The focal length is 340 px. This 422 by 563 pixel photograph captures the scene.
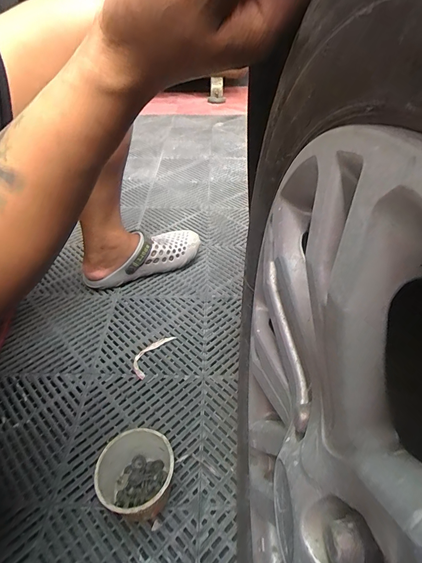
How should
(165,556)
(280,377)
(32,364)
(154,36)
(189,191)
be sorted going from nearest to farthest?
(154,36) → (280,377) → (165,556) → (32,364) → (189,191)

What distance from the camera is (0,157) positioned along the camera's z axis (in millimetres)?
222

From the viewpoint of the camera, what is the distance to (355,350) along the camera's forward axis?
123mm

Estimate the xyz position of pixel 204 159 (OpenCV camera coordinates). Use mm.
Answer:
(-25, -469, 1298)

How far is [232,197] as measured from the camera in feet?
3.502

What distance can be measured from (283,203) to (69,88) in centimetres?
14.8

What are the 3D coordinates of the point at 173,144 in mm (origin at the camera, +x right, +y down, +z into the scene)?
(-155, -571, 1410)

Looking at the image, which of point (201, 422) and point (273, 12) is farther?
point (201, 422)

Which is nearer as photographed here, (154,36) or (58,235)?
(154,36)

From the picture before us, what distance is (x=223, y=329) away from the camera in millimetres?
671

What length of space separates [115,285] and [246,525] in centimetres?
53.0

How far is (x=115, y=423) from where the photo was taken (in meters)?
0.539

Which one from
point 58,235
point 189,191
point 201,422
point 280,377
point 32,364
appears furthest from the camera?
point 189,191

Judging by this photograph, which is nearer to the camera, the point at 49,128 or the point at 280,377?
the point at 49,128

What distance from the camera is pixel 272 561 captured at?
0.337 metres

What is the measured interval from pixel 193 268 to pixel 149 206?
1.104 feet

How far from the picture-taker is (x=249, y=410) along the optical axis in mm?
404

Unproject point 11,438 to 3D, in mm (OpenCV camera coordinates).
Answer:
(-308, 243, 523)

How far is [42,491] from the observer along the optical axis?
48.2cm

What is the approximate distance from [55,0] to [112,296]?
1.650ft

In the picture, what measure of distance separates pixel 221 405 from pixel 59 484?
260 millimetres

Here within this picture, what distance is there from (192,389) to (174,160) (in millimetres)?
951

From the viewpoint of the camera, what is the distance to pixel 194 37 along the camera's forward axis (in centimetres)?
16.9
